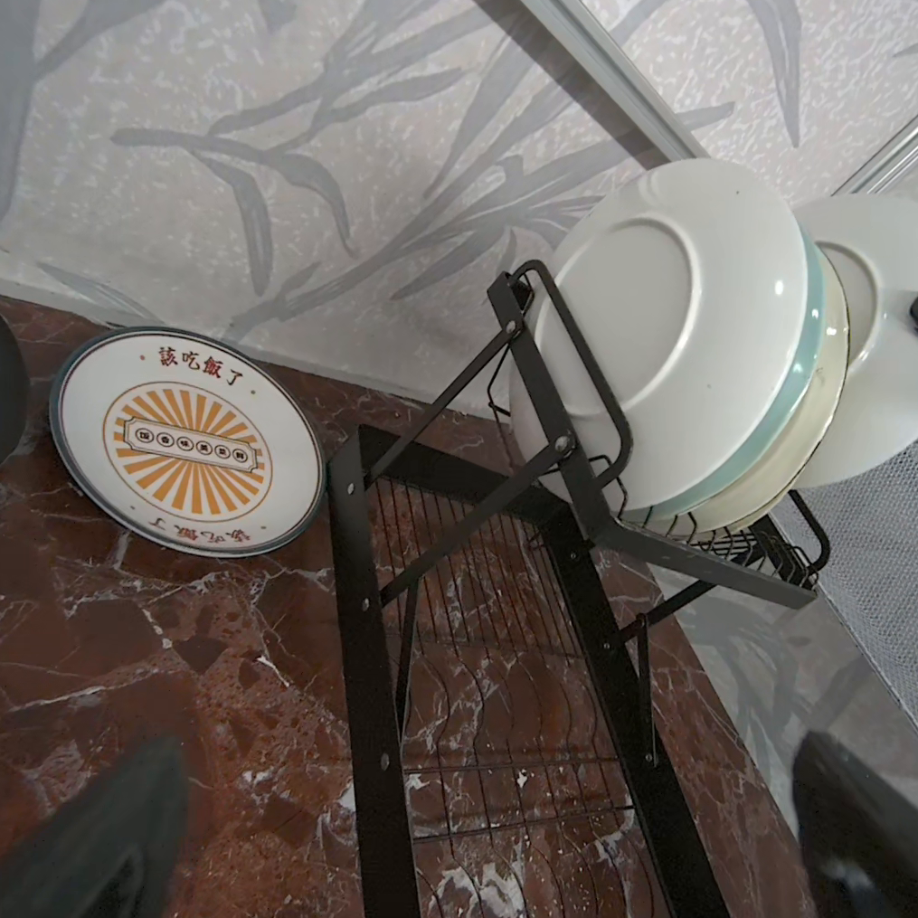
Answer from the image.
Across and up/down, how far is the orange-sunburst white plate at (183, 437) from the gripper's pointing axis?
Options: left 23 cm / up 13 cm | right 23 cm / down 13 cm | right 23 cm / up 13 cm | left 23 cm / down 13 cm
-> left 23 cm / down 13 cm
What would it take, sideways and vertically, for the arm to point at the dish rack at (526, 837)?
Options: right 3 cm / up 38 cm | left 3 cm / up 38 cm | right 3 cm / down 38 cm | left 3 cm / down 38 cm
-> right 3 cm / down 38 cm
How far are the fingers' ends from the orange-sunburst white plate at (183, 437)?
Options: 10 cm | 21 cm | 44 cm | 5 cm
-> 44 cm
